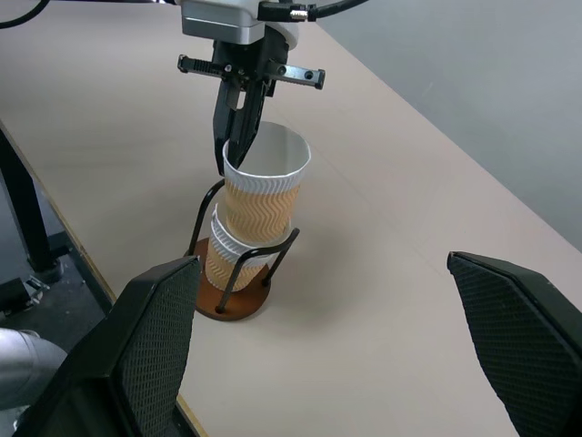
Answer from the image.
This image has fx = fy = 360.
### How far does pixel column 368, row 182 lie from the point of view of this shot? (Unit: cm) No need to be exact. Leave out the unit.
60

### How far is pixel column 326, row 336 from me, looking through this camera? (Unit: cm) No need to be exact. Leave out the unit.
39

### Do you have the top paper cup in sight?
yes

